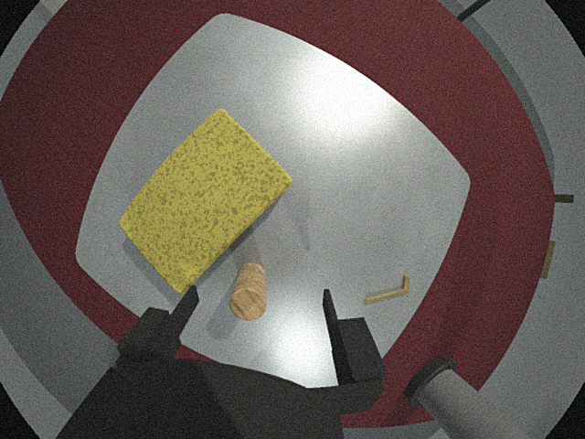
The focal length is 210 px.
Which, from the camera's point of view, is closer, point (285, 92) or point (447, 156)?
point (285, 92)

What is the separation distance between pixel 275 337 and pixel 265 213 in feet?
0.348

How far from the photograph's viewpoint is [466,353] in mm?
213

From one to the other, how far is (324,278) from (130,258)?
6.56 inches

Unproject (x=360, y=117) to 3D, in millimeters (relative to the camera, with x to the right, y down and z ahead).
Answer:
(58, -87, 157)

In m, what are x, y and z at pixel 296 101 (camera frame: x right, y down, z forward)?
(0.003, -0.095, 0.149)

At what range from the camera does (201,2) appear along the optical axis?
0.413ft

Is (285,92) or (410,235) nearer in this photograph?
(285,92)

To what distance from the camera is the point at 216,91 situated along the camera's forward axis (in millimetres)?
139

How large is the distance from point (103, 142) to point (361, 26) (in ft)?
0.965

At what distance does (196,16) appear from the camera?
12.8 centimetres

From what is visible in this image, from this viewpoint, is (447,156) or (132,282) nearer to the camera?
(132,282)

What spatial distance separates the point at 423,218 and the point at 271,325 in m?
0.169

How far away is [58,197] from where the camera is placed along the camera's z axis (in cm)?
12.0

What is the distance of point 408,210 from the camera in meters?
0.169

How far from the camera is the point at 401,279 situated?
0.567ft

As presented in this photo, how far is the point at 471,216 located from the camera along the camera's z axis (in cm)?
18.6
